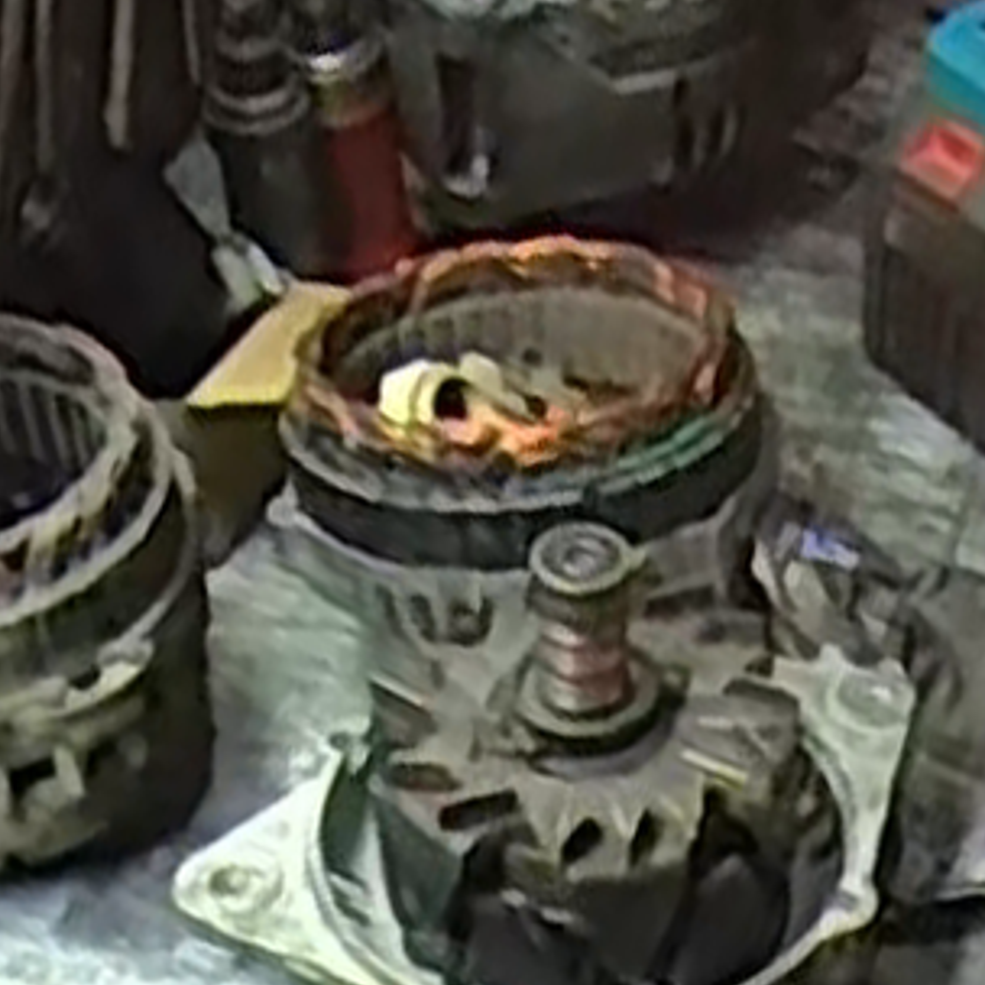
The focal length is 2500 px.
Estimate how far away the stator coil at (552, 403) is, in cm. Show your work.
Edge pixels: (283, 406), (766, 406)
True size: about 13.6 cm
Apparent size = 766 - 283 = 483 px
Depth = focal length * true size / apparent size = 2500 * 13.6 / 483 = 70.4 cm
